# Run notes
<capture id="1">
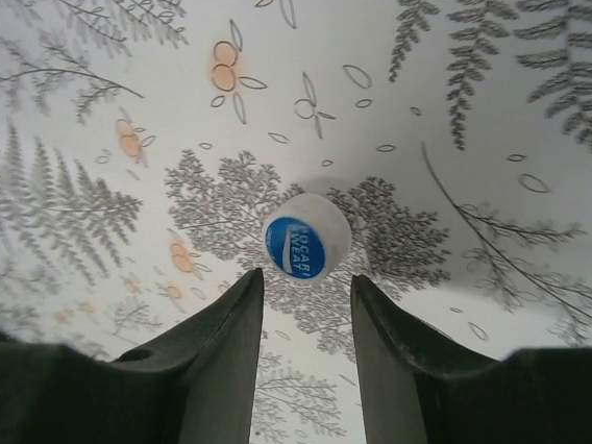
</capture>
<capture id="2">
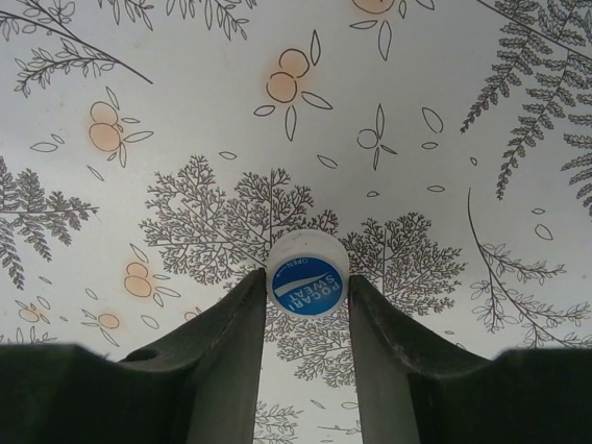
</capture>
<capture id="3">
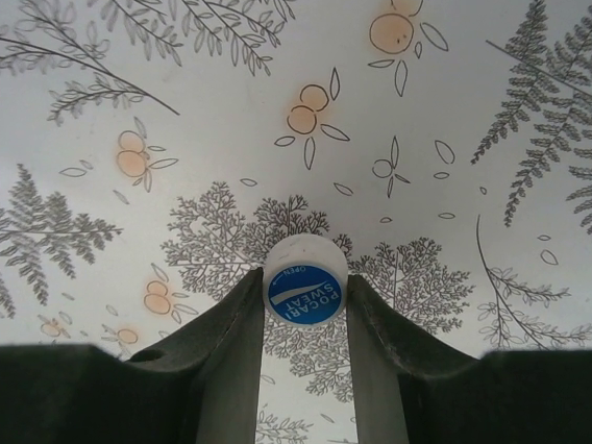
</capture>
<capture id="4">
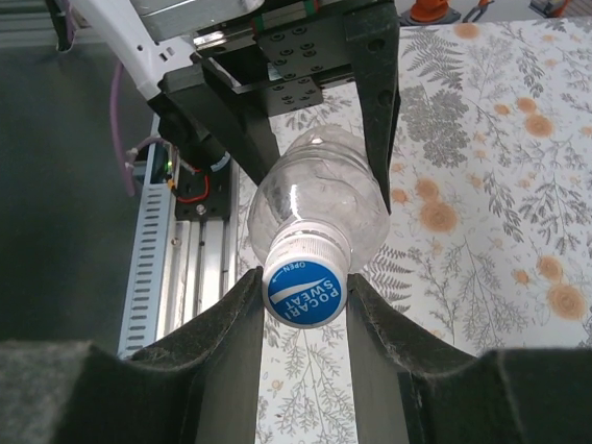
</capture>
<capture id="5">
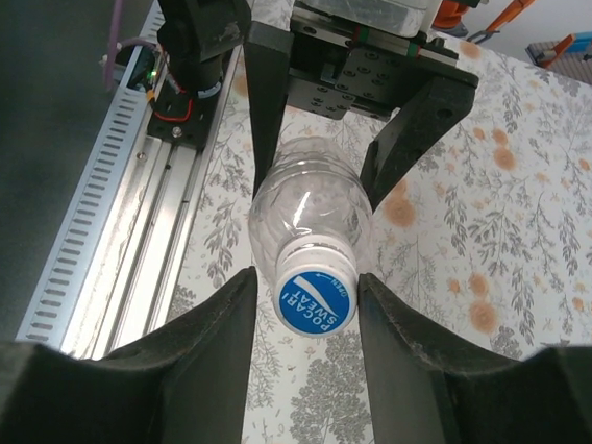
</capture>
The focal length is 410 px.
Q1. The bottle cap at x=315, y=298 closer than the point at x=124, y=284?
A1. Yes

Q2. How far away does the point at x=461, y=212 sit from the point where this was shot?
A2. Around 570 mm

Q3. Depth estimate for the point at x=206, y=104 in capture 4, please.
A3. Around 198 mm

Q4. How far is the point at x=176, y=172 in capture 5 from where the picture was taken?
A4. Around 494 mm

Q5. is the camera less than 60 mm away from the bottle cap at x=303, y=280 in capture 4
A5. No

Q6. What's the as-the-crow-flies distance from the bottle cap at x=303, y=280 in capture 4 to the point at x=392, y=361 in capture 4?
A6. Around 65 mm

